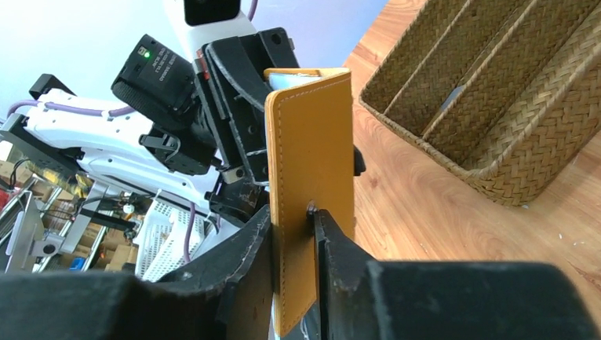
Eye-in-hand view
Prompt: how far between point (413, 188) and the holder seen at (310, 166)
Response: 28.7cm

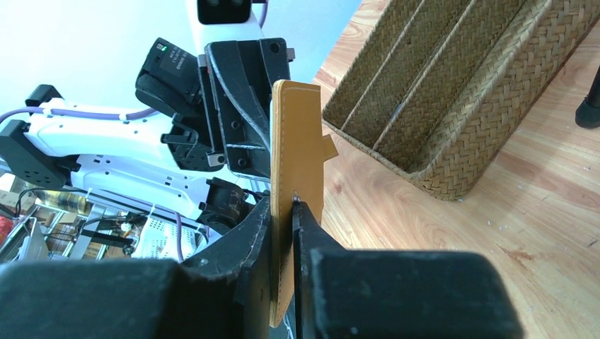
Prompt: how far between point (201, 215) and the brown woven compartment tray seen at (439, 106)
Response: 39.2cm

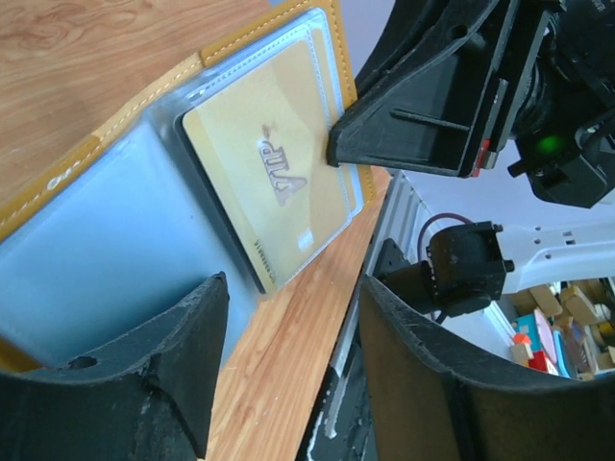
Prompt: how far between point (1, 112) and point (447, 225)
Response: 68.4cm

